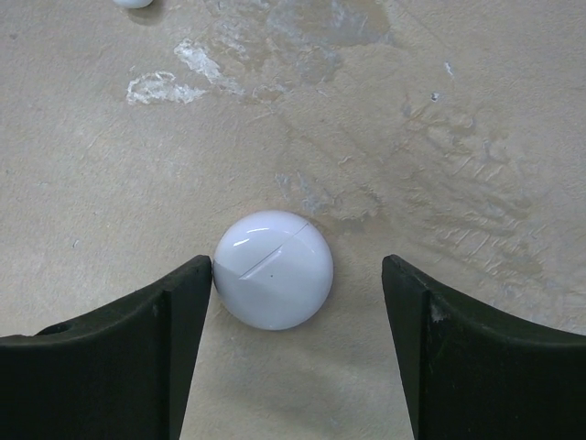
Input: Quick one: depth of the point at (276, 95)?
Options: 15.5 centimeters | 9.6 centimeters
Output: 15.5 centimeters
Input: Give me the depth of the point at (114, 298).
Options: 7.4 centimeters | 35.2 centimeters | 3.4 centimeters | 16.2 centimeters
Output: 16.2 centimeters
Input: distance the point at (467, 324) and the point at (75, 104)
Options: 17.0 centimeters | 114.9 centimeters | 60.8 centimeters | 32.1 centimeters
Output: 17.0 centimeters
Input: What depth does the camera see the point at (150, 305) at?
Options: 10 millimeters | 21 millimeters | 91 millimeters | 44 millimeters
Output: 91 millimeters
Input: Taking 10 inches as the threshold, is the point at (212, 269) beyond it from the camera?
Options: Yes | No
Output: No
